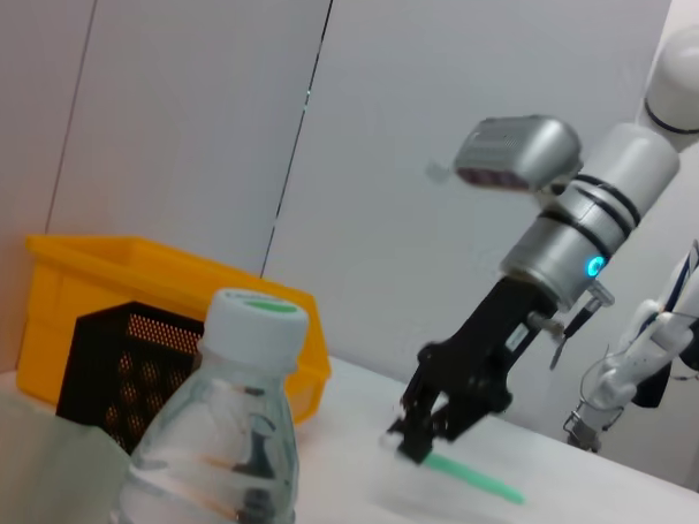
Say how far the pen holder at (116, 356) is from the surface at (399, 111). about 586 mm
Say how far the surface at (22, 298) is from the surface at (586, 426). about 1777 mm
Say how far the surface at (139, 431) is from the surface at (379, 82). about 616 mm
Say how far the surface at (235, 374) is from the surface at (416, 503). about 367 mm
